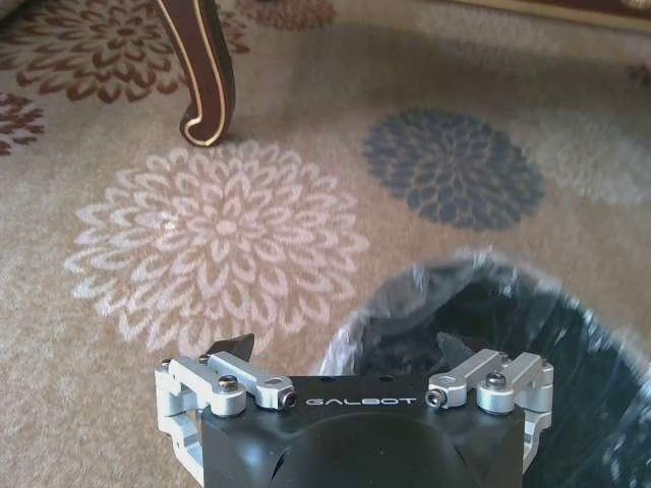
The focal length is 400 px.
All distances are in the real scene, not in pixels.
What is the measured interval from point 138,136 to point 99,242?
252 mm

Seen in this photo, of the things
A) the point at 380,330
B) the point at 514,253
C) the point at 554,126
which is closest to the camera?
the point at 380,330

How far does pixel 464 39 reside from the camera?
118.4 cm

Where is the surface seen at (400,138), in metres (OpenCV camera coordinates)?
(0.155, -0.233, 0.840)

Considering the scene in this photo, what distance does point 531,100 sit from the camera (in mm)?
1012

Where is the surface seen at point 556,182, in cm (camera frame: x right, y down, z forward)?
(47.4, -13.8, 81.7)

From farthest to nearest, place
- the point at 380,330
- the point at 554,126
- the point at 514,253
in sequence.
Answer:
the point at 554,126
the point at 514,253
the point at 380,330

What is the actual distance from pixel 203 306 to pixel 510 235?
1.736 ft

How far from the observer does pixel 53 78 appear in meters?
0.822

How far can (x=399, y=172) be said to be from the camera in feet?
2.536

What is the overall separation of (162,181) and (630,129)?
42.84 inches

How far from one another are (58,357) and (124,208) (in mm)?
250

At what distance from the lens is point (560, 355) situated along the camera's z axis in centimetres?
30.4

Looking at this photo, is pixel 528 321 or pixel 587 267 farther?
pixel 587 267

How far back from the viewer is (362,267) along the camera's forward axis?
24.62 inches

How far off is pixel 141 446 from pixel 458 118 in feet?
2.843

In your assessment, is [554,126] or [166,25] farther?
[554,126]

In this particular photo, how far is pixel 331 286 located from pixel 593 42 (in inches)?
52.29

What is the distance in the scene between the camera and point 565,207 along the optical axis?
2.532 ft

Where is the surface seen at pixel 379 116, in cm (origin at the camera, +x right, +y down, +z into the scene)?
(11.8, -29.3, 88.1)

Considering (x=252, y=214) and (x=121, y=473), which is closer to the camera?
(x=121, y=473)

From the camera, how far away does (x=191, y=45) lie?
60.8 cm

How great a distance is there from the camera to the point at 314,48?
1.032m
